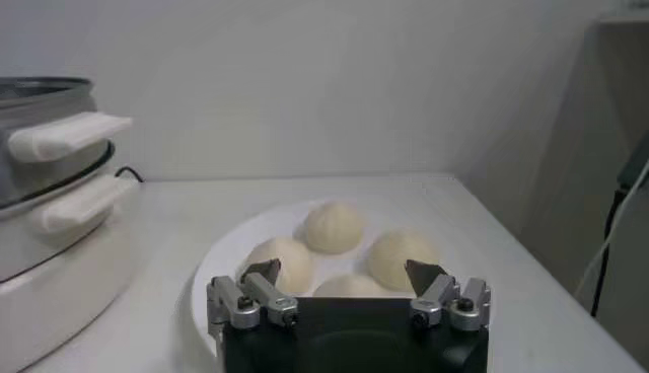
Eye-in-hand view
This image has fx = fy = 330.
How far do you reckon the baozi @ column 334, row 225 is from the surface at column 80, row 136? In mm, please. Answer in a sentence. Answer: The baozi @ column 334, row 225 and the surface at column 80, row 136 sit about 279 millimeters from each other.
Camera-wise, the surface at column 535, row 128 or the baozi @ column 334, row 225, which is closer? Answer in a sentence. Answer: When the surface at column 535, row 128 and the baozi @ column 334, row 225 are compared by distance to the camera, the closer is the baozi @ column 334, row 225.
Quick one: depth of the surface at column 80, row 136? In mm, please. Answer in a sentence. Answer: The surface at column 80, row 136 is at a depth of 263 millimeters.
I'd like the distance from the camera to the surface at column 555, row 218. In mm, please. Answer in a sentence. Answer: Measured from the camera, the surface at column 555, row 218 is 784 millimeters away.
